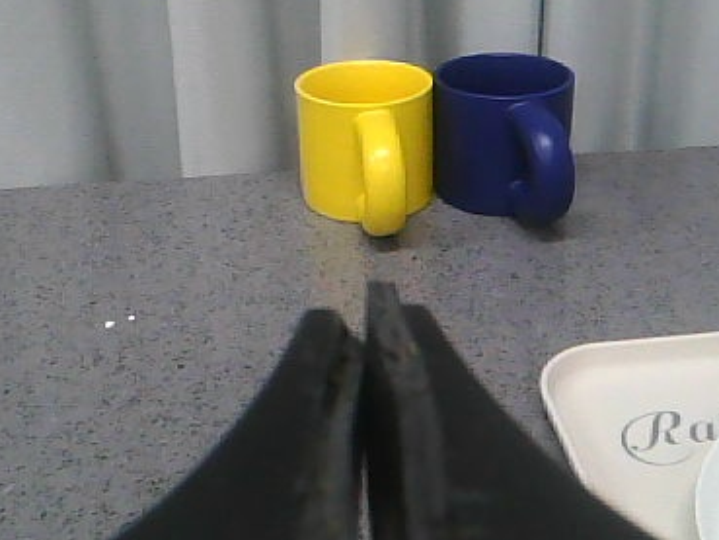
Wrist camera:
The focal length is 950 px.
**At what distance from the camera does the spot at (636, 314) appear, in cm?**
about 50.2cm

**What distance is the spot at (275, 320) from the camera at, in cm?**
about 51.2cm

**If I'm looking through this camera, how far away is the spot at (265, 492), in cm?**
about 7.8cm

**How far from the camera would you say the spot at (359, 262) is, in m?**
about 0.560m

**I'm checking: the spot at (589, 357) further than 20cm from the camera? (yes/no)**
yes

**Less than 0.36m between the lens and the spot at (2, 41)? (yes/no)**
no

